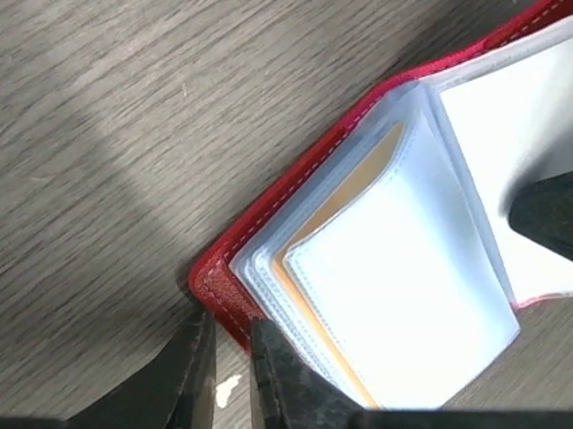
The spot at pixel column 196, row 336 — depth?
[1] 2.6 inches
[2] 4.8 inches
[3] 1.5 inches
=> [2] 4.8 inches
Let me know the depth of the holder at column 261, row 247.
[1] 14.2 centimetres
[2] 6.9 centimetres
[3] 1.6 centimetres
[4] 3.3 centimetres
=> [1] 14.2 centimetres
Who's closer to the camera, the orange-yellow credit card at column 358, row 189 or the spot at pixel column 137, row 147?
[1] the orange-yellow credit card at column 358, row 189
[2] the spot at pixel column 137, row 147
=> [2] the spot at pixel column 137, row 147
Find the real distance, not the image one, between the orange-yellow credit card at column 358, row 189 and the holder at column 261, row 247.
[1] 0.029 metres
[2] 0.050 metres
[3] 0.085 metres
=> [1] 0.029 metres
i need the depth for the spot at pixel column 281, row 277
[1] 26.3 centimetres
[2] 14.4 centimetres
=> [2] 14.4 centimetres
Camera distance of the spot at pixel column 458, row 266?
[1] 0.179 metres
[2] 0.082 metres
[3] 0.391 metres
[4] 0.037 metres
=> [1] 0.179 metres
